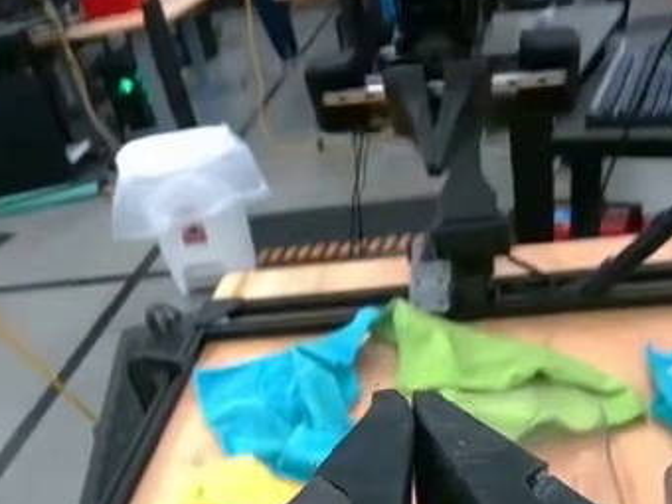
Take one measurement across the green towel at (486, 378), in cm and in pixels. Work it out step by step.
True size ≈ 25.9 cm
Endpoints: (398, 350), (624, 424)
Size in the image = sqrt((624 - 398)^2 + (424 - 350)^2) = 238 px
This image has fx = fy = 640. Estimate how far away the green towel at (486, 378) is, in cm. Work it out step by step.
Distance = focal length * true size / size in the image = 640 * 25.9 / 238 = 69.6 cm
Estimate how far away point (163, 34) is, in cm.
429.2
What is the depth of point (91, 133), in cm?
504.5
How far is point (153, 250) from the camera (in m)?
3.512
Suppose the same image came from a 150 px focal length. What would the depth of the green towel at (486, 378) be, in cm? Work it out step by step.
Distance = focal length * true size / size in the image = 150 * 25.9 / 238 = 16.3 cm
